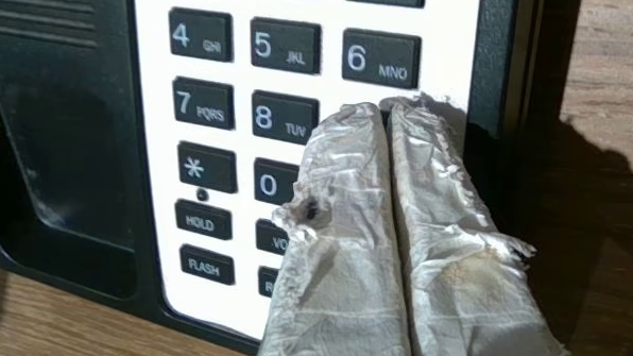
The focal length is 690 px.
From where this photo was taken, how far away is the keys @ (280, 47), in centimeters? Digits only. 13.4
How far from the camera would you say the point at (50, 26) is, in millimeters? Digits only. 161
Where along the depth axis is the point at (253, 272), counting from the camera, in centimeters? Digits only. 16.2
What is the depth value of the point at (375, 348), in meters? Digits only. 0.083
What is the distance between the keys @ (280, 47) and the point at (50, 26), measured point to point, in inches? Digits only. 2.5
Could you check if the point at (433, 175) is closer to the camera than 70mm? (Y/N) N.
